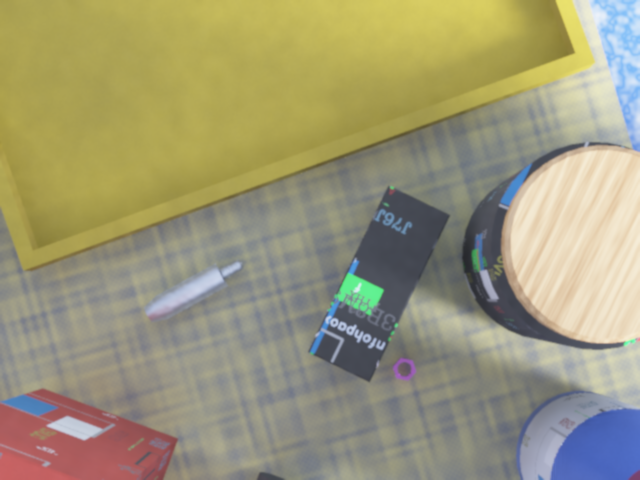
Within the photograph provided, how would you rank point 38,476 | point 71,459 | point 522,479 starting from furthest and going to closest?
point 522,479 → point 71,459 → point 38,476

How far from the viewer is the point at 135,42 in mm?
704

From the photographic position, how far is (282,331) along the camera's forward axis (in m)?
0.702

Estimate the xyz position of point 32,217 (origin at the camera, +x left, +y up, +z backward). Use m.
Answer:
(0.136, 0.011, -0.702)

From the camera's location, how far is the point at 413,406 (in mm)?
700

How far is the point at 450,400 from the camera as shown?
0.700 meters

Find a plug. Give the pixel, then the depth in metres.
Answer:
(190, 291), 0.691 metres

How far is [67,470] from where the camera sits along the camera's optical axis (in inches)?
20.18

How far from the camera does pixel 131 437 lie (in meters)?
0.647

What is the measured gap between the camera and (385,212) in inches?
24.69

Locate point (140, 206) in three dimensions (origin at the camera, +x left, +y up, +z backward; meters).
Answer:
(0.085, 0.016, -0.701)

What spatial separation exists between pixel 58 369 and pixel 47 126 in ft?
0.378

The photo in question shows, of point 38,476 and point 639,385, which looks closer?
point 38,476

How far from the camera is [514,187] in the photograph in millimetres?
568

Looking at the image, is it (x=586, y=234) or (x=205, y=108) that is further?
(x=205, y=108)

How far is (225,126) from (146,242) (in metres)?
0.067

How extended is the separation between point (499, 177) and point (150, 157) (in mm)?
166

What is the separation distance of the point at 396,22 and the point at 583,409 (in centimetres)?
20.7
